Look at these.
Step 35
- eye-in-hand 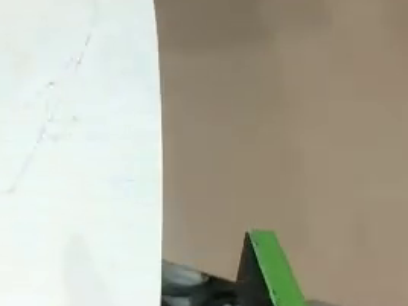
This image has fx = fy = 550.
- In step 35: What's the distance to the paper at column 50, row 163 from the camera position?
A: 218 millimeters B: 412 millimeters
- A
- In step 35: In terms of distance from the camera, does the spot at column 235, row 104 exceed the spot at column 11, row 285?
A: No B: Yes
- B
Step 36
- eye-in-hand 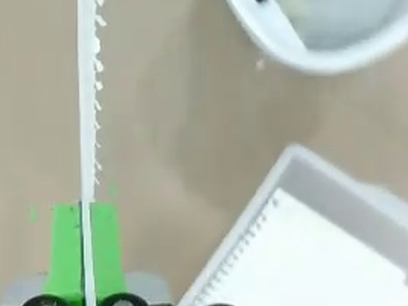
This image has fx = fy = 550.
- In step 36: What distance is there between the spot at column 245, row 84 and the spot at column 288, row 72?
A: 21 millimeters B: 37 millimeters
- B
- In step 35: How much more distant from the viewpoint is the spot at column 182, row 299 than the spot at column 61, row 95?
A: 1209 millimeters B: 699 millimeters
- B
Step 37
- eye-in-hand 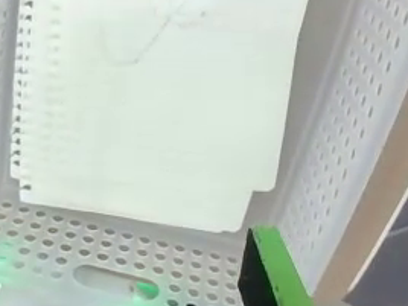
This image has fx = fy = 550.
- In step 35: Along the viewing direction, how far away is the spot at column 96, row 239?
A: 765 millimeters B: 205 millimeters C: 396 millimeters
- B
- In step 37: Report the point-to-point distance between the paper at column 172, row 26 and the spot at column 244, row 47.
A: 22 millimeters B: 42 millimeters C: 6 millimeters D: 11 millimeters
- B
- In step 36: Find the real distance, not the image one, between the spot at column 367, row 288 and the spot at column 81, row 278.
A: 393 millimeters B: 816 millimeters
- A
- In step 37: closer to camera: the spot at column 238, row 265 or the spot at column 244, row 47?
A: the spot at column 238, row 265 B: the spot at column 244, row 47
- B
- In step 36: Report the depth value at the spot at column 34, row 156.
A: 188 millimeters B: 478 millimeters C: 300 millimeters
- B
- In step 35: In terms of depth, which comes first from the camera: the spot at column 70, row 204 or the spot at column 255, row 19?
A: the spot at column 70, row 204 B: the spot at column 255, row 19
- A
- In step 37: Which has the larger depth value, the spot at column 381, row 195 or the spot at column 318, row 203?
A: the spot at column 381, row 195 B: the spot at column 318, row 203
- A
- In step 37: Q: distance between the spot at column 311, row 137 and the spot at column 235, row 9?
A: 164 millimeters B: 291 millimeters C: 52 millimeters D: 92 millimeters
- D
